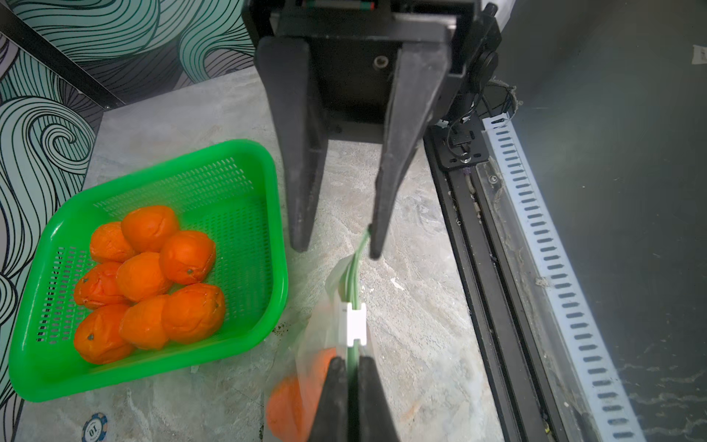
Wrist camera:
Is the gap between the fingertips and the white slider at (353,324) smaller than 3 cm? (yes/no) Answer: Yes
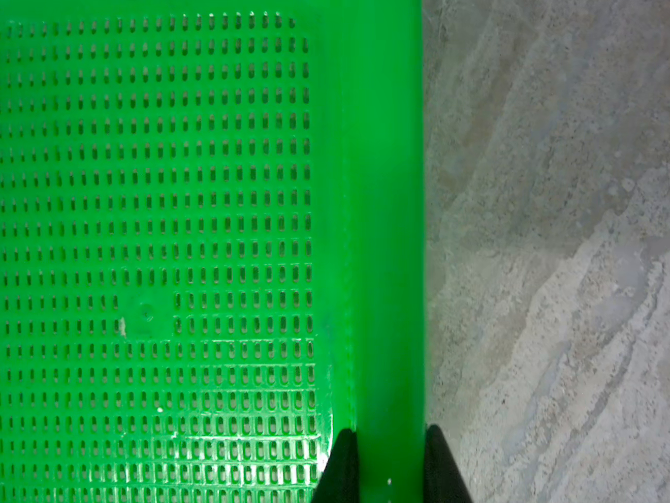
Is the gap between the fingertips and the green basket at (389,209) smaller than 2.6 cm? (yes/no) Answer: No
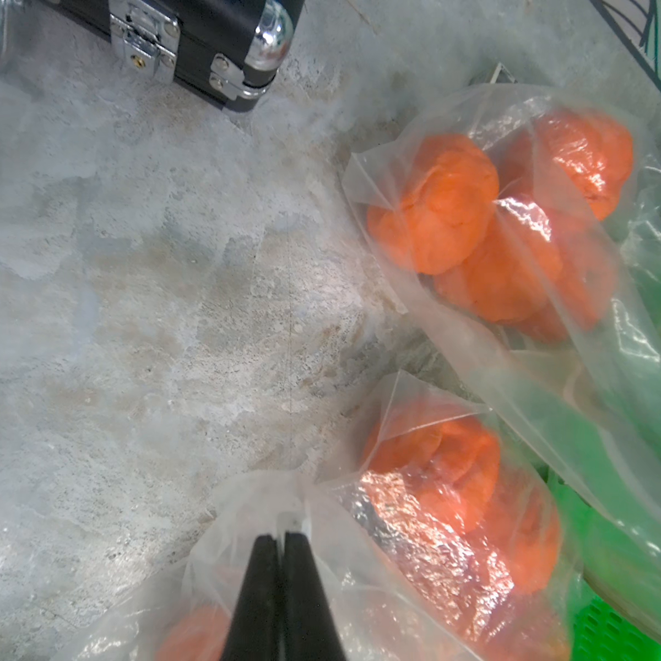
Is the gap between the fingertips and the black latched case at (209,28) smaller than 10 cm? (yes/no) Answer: No
